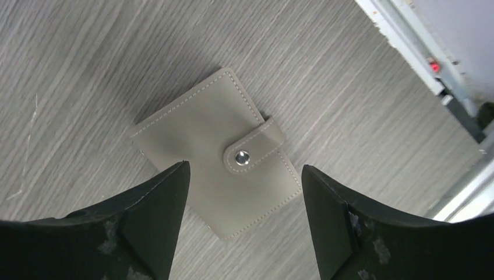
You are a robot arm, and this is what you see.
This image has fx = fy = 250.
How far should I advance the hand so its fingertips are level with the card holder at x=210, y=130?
Something like 0.029 metres.
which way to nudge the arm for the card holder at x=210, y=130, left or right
Easy: left.
